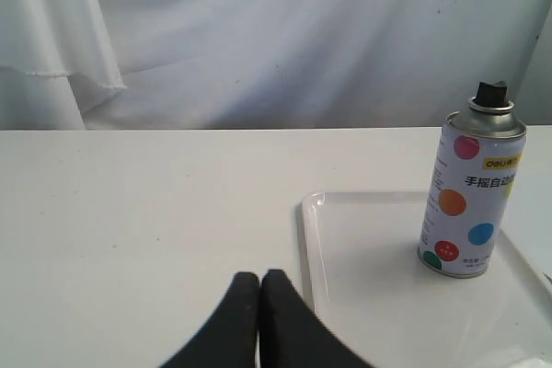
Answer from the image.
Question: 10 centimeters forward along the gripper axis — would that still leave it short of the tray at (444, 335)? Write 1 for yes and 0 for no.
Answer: 1

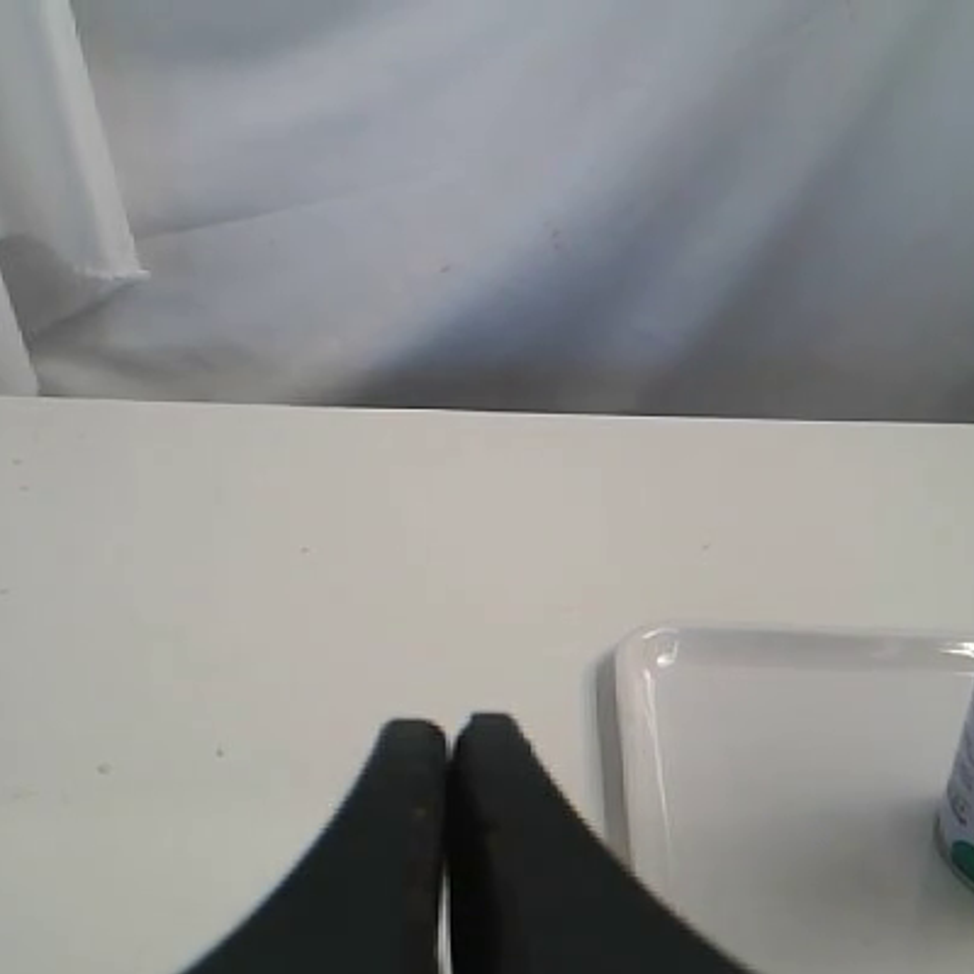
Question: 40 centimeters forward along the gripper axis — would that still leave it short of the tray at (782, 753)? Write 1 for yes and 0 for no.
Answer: 0

